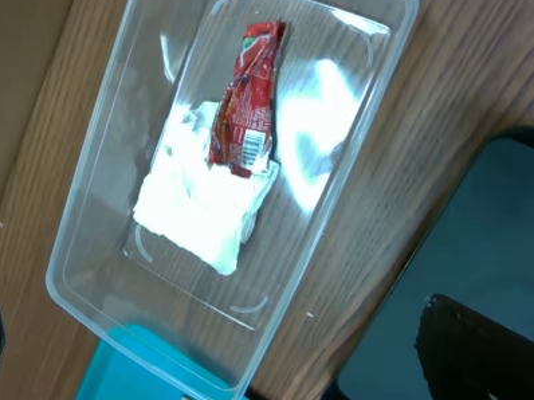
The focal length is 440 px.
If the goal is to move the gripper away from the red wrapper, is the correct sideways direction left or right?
left
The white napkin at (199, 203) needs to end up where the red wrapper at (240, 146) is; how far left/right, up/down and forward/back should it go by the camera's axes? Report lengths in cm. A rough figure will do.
3 to the right; 5 up; 3 back
